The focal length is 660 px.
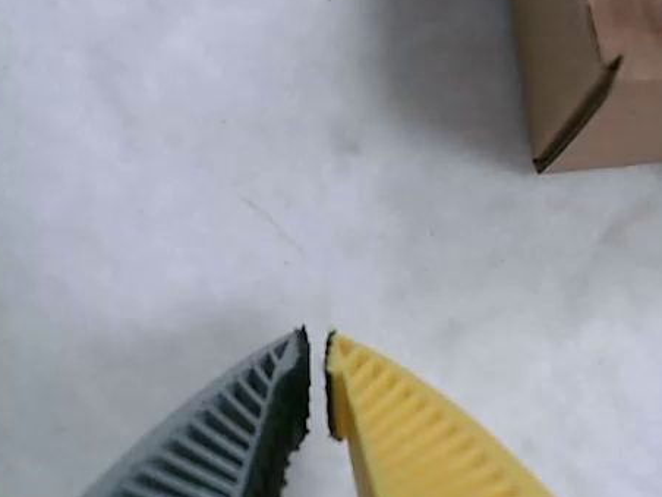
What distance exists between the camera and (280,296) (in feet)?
0.61

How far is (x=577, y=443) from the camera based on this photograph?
0.559ft

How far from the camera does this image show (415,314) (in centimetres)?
18.0

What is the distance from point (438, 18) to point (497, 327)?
93 millimetres

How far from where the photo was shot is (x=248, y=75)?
19.7 cm

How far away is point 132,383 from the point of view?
7.28 inches

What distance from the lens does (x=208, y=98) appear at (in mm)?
197

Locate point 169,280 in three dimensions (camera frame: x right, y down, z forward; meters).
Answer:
(-0.046, 0.009, 0.189)

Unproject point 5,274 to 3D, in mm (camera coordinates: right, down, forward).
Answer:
(-93, 7, 194)

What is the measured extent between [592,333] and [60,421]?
0.478 ft

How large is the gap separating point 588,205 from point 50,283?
0.15 metres

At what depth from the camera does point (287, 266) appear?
186 millimetres

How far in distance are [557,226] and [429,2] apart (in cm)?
7.7

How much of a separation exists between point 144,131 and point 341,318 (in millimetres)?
81

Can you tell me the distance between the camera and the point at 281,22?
0.654 ft

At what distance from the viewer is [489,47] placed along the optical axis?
0.629ft

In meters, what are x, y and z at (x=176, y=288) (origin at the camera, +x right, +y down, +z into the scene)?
(-0.043, 0.011, 0.189)

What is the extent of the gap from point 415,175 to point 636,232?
63mm
